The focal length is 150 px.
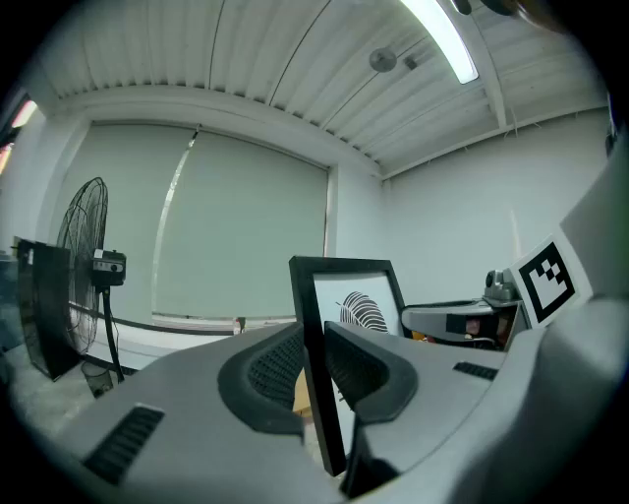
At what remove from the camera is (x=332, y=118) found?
1.68m

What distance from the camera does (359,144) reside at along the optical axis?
83.44 inches

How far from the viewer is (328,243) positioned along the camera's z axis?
2.09 metres

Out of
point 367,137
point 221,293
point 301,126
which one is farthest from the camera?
point 367,137

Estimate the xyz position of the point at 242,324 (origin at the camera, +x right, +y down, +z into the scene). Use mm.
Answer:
(-824, 828, 1459)

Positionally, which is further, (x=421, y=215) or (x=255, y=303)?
(x=421, y=215)

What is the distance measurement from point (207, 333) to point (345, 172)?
2886mm

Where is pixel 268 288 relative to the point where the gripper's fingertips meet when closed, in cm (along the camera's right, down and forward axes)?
(-57.5, 41.0, 159.4)

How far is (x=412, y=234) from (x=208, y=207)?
9.647 feet

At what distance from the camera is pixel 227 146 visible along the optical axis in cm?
151.2

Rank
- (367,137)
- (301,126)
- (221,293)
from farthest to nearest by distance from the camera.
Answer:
(367,137), (301,126), (221,293)

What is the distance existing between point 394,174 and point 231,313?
11.099 ft

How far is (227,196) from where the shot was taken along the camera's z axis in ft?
4.99

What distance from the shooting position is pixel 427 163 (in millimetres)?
2026

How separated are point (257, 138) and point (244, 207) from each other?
41.12 inches

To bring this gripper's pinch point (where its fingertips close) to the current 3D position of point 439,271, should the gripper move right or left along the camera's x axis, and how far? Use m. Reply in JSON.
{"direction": "right", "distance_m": 1.843}

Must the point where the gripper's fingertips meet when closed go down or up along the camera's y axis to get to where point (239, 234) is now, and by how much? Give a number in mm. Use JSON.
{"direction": "up", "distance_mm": 230}

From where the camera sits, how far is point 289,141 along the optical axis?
1.80 m

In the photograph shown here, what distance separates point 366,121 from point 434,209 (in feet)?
5.54

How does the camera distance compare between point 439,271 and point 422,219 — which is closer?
point 439,271

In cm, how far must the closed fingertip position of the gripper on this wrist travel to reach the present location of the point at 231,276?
169.8

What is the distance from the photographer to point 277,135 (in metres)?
1.69

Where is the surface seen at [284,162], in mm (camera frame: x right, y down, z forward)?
(-449, -1242, 1909)

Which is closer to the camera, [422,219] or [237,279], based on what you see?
[237,279]

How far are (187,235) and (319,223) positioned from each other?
1.68m

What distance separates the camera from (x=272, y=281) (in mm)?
1735

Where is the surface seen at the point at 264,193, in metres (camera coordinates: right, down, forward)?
(-0.647, -0.719, 1.753)
